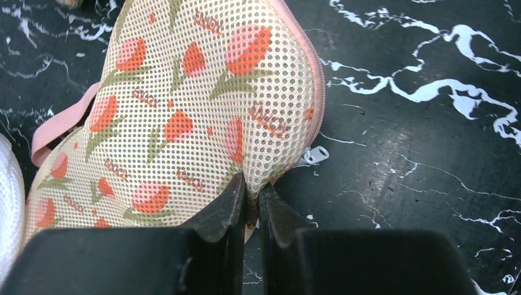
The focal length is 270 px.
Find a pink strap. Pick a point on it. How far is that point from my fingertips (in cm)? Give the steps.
Where the fingertips would meet: at (252, 183), depth ≈ 14.9 cm
Pink strap: at (64, 121), depth ≈ 25.1 cm
Forward = object depth - fingertip depth = 25.1 - 14.9 = 10.2 cm
Right of the fingertips ≈ -18.1 cm
Down from the fingertips ≈ -4.6 cm
Distance = √(forward² + right² + down²) = √(10.2² + (-18.1)² + (-4.6)²) = 21.3 cm
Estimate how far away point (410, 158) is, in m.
0.20
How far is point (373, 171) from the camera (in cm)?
20.4
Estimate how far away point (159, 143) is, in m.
0.17
